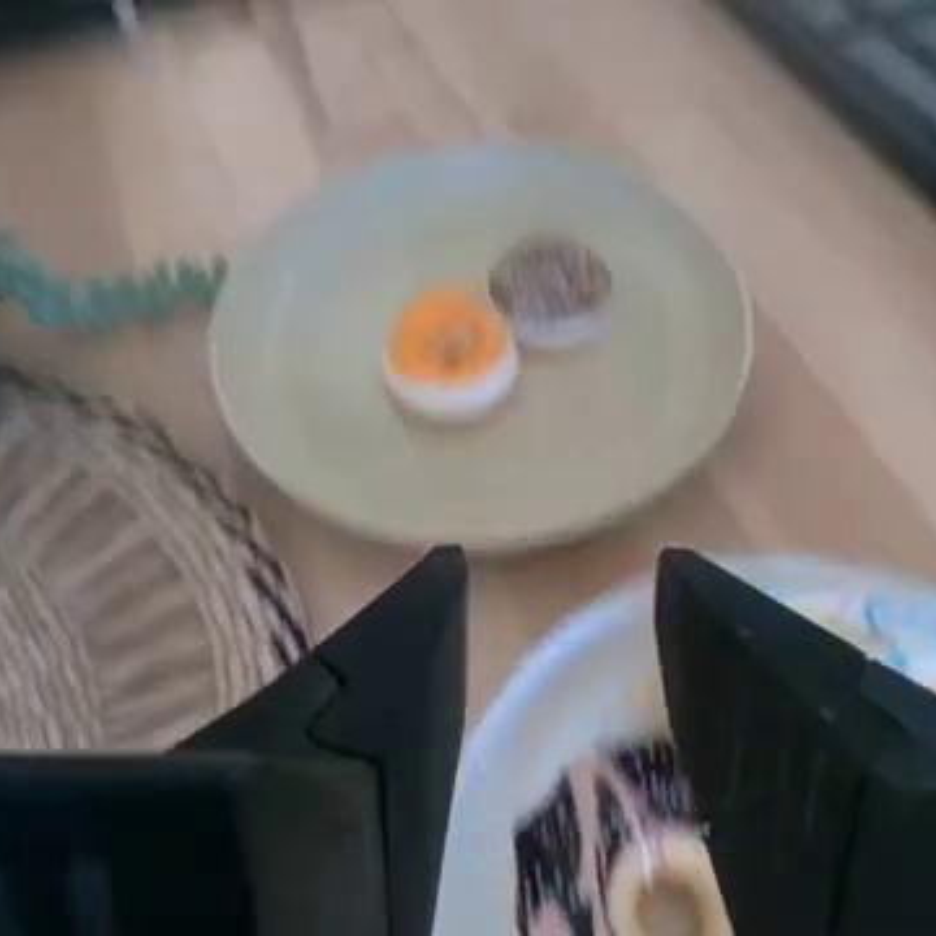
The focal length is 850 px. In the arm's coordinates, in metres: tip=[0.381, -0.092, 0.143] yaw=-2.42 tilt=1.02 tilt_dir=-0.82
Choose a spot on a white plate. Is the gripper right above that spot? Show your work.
White plate: at (838, 578)
Spot straight below the gripper: (550, 847)
Error right in the image ≈ 0.087 m
Error up in the image ≈ 0.072 m
Image right, in the arm's axes = (cos(yaw), sin(yaw)) = (cos(-2.42), sin(-2.42)) = (-0.751, -0.661)
Image up, in the arm's axes = (-sin(yaw), cos(yaw)) = (0.661, -0.751)
Move = error right * image right + error up * image up = 0.087 * (-0.751, -0.661) + 0.072 * (0.661, -0.751) = (-0.018, -0.112) m
Target = tip + move = (0.381, -0.092) + (-0.018, -0.112) = (0.363, -0.204) m
Length of the move = sqrt((-0.018)^2 + (-0.112)^2) = 0.113 m
Lined up (within 0.02 m)? 0.113 >= 0.02, so no
